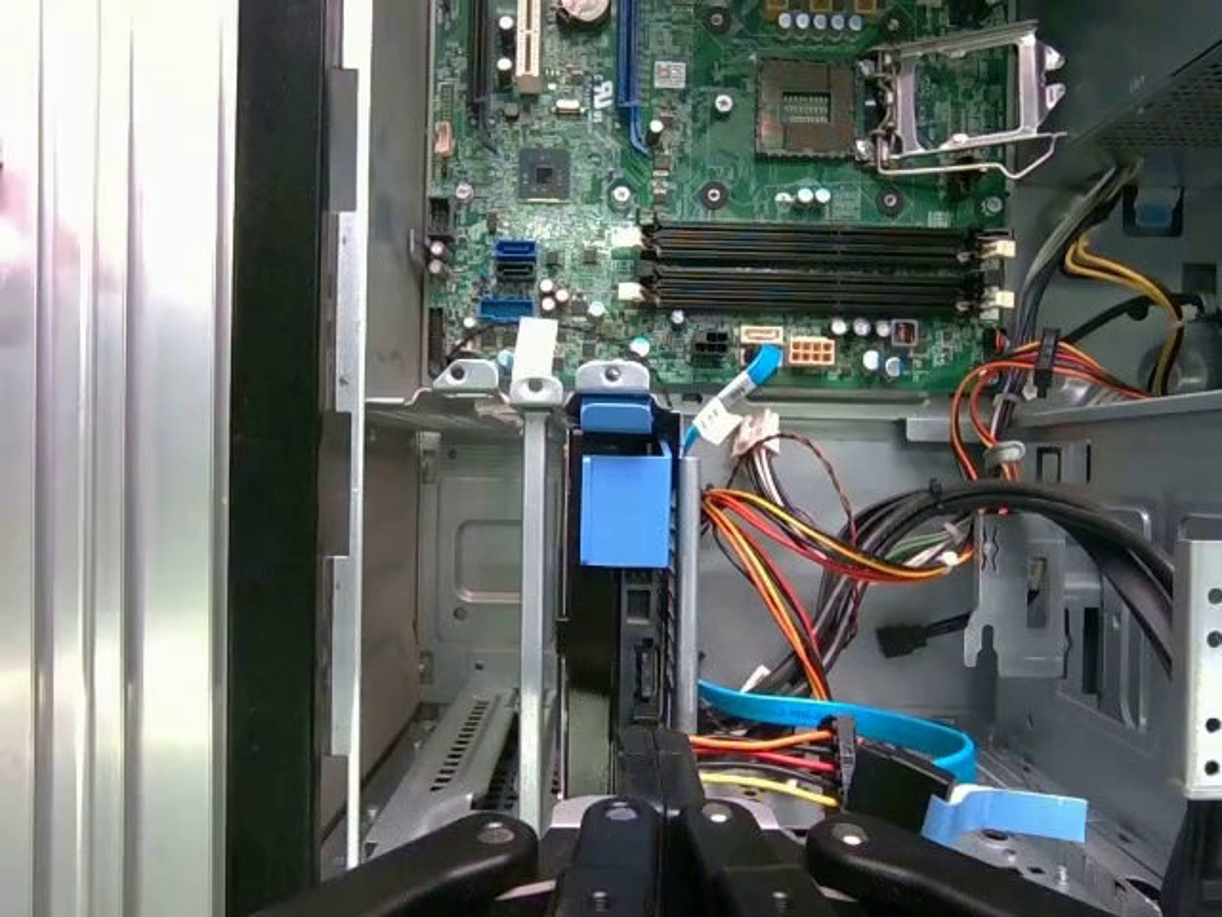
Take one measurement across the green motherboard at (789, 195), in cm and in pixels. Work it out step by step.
Real span ≈ 24.2 cm
Endpoints: (432, 195), (1005, 195)
Span in pixels = 1005 - 432 = 573 px
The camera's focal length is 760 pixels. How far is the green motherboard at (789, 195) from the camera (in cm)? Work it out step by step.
Distance = focal length * real span / span in pixels = 760 * 24.2 / 573 = 32.1 cm
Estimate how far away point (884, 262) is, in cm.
31.5
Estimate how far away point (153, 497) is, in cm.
33.5
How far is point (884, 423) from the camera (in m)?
0.33
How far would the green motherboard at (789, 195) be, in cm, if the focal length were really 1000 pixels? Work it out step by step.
Distance = focal length * real span / span in pixels = 1000 * 24.2 / 573 = 42.2 cm
